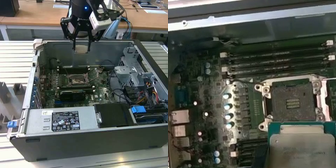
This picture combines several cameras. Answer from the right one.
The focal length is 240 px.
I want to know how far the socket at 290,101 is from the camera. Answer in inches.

13.1 inches

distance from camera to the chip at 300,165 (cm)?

15.8 centimeters

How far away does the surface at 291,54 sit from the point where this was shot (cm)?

33.4 centimeters

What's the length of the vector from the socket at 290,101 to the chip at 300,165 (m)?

0.179 meters

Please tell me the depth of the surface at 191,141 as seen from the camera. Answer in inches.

13.8 inches

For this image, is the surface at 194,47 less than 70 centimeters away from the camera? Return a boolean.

True

